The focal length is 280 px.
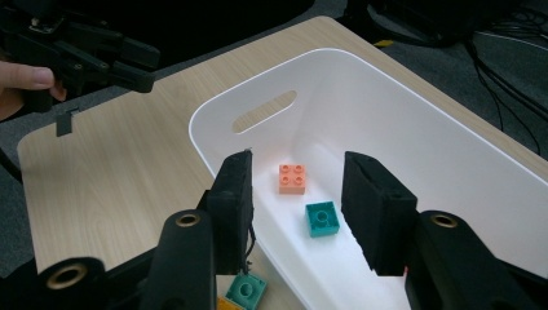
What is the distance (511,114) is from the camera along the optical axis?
126.4cm

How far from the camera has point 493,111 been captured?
127.8 centimetres

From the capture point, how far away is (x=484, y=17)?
4.848 feet

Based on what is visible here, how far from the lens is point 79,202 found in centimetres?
35.5

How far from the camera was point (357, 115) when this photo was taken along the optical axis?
312mm

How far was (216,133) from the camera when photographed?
10.70 inches

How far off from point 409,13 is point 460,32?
0.982 feet

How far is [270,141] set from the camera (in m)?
0.342

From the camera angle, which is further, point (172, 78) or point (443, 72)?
point (443, 72)

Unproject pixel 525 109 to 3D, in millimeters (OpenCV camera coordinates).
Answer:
(1154, -209, 1279)

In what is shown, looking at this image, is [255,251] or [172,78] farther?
[172,78]

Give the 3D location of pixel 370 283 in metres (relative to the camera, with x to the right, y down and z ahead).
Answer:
(0.101, 0.134, 0.291)

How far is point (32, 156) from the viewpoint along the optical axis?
0.396 metres

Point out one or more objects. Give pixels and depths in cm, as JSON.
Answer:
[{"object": "teal brick", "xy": [321, 217], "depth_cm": 31.6}, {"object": "bin", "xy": [414, 136], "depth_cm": 26.5}, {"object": "orange brick", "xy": [292, 178], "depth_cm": 34.5}, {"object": "counter", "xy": [116, 187], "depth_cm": 36.5}]

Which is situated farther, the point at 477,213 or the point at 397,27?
the point at 397,27

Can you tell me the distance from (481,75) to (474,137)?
1.547 meters

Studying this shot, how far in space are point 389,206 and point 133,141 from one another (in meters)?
0.412

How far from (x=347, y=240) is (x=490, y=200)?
14.2cm
